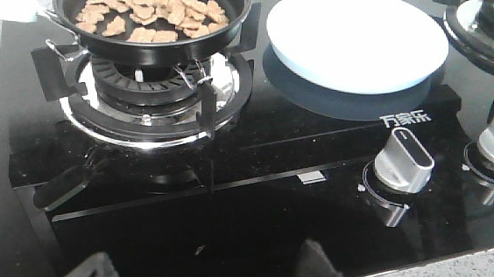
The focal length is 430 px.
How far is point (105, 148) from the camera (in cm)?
36.6
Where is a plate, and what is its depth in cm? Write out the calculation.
Location: (366, 47)
Opposite edges: (273, 47), (448, 47)
Apparent span = 448 - 273 = 175 px
True span ~ 17.7 cm
Depth = focal length * true span / apparent span = 430 * 17.7 / 175 = 43.5 cm
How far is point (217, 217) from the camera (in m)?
0.322
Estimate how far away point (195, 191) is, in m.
0.338
